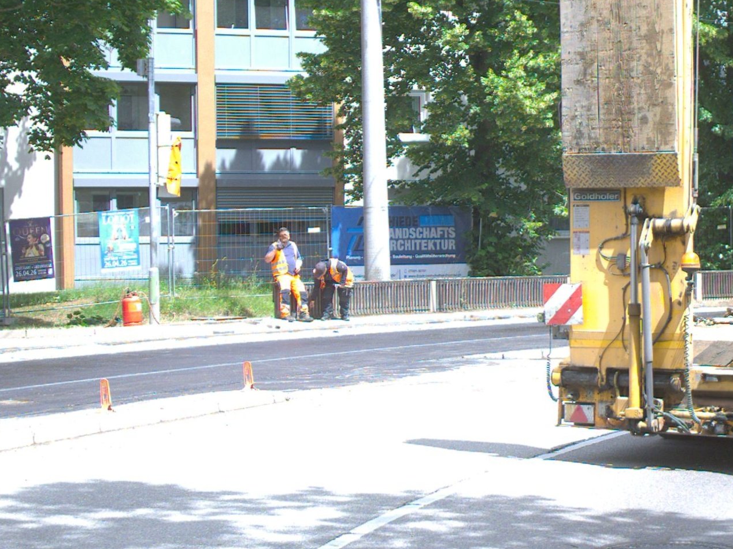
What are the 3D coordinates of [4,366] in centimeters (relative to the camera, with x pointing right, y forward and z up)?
(-431, 2364, -109)

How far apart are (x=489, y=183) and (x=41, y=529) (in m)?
32.4

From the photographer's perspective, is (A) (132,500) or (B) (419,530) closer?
(B) (419,530)

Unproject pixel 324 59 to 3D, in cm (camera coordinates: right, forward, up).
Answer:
(-90, 4197, 453)

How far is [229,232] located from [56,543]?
130ft

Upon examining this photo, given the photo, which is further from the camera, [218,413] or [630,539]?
[218,413]

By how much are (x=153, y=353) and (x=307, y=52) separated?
24885mm

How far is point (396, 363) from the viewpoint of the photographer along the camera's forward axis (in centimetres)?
2414

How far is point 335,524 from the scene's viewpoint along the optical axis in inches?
428

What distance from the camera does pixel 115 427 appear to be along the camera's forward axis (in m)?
15.5

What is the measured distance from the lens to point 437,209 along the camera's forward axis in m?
42.5

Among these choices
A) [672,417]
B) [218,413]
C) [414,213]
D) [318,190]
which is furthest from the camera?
[318,190]

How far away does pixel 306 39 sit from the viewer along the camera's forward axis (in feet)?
166

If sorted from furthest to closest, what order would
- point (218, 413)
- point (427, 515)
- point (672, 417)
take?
1. point (218, 413)
2. point (672, 417)
3. point (427, 515)

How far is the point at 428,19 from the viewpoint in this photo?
42228mm

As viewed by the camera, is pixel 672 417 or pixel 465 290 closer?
pixel 672 417

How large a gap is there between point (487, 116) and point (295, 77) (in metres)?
8.23

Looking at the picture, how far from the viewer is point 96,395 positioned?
763 inches

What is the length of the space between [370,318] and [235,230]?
16139 mm

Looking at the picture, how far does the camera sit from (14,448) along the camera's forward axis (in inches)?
554

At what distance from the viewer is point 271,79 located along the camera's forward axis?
50078 millimetres

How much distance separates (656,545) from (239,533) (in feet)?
7.20

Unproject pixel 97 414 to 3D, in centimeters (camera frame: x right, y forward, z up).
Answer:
(-226, 1665, -117)
